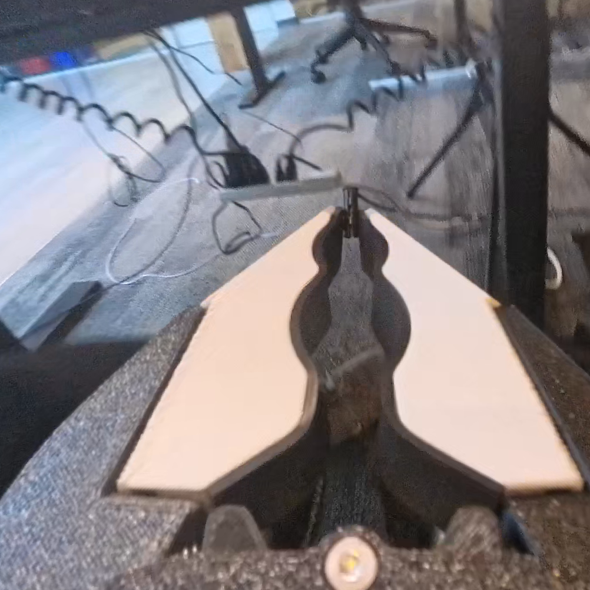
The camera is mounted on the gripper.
Input: Say whether the spot at (91, 176) sits closer to the lens than the spot at (465, 228) does. True or false?
Output: False.
Input: Say whether the thin grey bar @ (281, 186) sits closer to the lens than the spot at (91, 444) does. True or false?
Output: False.
Input: Say whether the spot at (72, 351) sits closer to the lens than the spot at (233, 63) does. True or false?
Output: True.
Input: Say whether the spot at (373, 180) sits closer to the lens than the spot at (238, 153) does. True or false?
Output: False.
